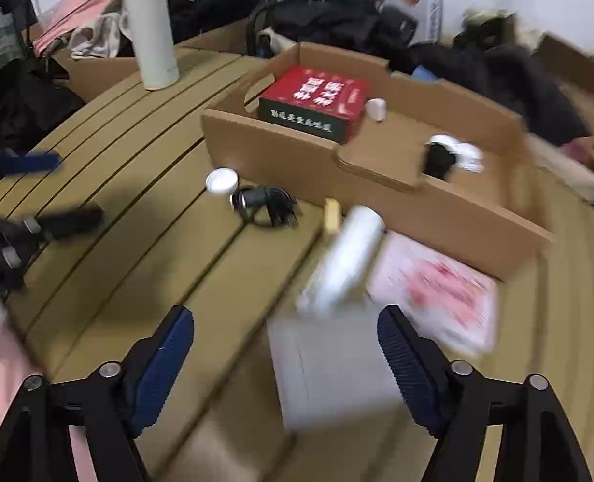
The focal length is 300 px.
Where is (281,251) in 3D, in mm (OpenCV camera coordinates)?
(-12, 8, 233)

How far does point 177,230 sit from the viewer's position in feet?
0.787

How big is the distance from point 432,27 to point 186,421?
891mm

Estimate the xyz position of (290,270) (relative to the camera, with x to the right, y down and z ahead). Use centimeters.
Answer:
(-0.5, 2.3, 22.4)

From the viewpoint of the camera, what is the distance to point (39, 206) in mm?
251

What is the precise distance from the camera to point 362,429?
163mm

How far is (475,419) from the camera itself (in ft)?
0.175

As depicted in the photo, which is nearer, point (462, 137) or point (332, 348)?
point (332, 348)

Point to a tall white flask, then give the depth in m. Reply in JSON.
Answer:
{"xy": [148, 23], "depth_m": 0.293}

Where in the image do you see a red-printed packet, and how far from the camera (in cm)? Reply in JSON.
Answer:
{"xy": [436, 289], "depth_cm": 19.9}

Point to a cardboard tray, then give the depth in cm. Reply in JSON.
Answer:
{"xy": [272, 144], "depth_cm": 22.3}

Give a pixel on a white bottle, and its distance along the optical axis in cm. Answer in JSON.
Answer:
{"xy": [346, 260], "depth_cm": 20.8}

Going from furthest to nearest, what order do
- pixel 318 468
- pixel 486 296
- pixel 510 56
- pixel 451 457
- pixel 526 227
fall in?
pixel 510 56 → pixel 486 296 → pixel 526 227 → pixel 318 468 → pixel 451 457

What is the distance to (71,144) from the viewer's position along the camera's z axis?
0.314 meters

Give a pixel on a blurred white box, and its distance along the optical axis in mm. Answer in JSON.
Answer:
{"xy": [330, 371], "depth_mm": 152}

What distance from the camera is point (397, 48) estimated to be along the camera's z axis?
43.7cm

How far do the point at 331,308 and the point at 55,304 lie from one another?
0.759 ft

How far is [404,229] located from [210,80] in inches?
14.21

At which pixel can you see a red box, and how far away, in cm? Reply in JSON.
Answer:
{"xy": [315, 101], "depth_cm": 29.9}

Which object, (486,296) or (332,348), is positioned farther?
(486,296)

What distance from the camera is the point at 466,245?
8.23 inches

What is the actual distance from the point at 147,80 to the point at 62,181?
0.209m

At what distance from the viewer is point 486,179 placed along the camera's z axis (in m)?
0.292
